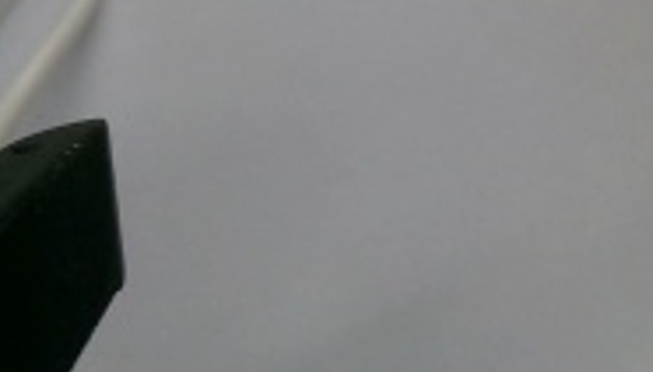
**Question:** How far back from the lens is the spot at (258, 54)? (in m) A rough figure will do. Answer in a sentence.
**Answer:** The distance from the camera to the spot at (258, 54) is 0.24m.

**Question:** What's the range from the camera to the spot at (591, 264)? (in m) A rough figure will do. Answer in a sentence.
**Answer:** From where the picture was taken, the spot at (591, 264) is about 0.20m away.

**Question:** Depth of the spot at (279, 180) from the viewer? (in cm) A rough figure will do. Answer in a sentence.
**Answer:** The spot at (279, 180) has a depth from the camera of 21cm.

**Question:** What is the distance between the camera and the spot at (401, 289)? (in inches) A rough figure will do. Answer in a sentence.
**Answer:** Measured from the camera, the spot at (401, 289) is 7in away.

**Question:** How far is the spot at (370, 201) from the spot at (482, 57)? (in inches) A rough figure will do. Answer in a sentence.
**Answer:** The spot at (370, 201) and the spot at (482, 57) are 3in apart.

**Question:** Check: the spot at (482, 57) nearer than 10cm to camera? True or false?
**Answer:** false

